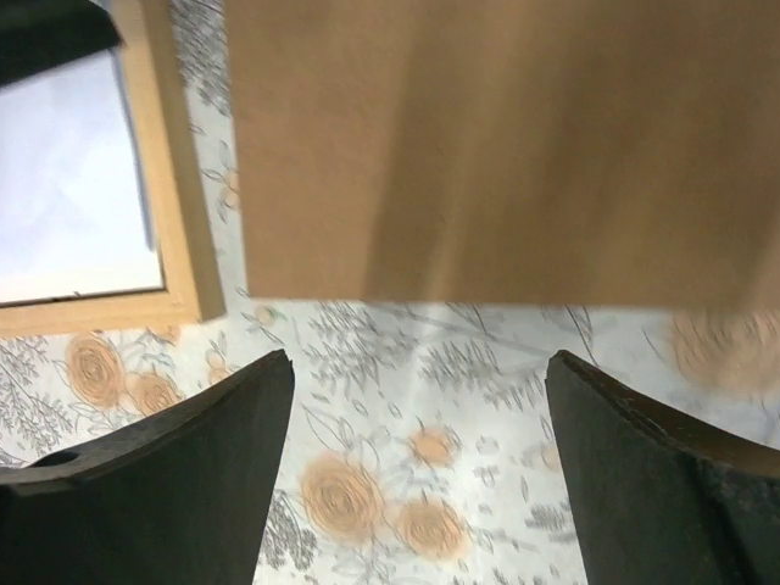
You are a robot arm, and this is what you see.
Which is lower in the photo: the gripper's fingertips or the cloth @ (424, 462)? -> The cloth @ (424, 462).
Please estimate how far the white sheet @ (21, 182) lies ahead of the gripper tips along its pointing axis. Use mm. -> Around 126mm.
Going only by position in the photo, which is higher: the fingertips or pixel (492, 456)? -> The fingertips.
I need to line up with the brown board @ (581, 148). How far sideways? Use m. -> 0.054m to the right.
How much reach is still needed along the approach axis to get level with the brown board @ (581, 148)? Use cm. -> Around 6.7cm.
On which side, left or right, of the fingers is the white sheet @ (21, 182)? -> Left.
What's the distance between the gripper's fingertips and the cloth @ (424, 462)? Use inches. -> Around 3.3in.
